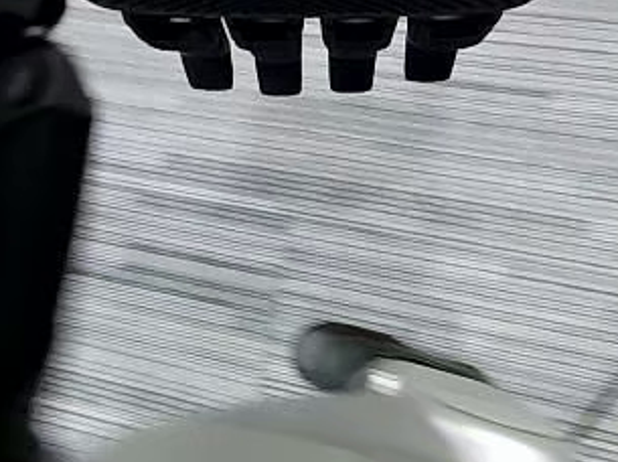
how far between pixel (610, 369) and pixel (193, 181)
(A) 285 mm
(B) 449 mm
B
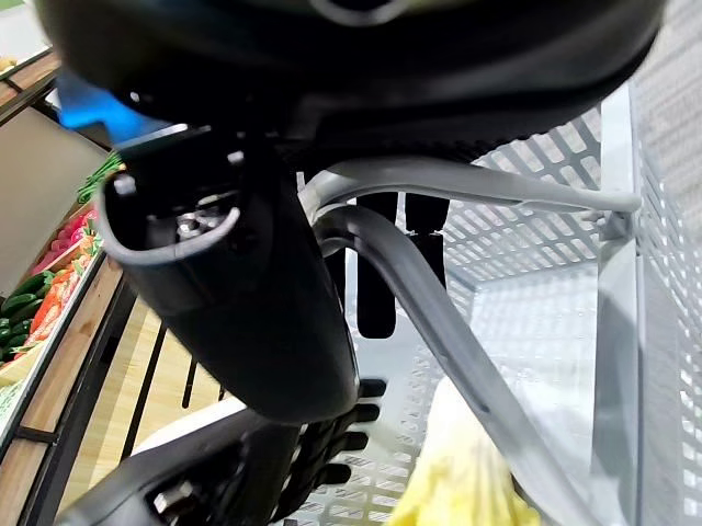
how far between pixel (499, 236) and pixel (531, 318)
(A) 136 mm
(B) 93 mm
B
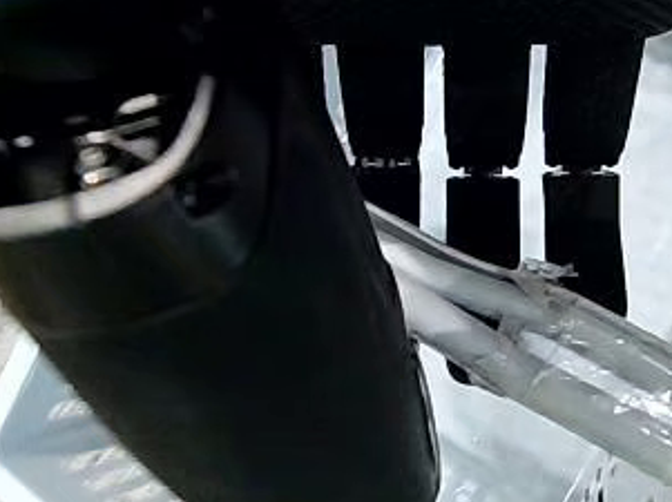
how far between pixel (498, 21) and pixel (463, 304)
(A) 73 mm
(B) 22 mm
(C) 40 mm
C
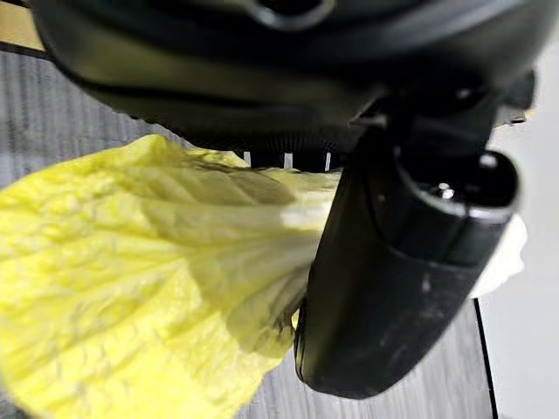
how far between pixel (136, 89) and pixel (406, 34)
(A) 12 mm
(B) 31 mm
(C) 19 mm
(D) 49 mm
D
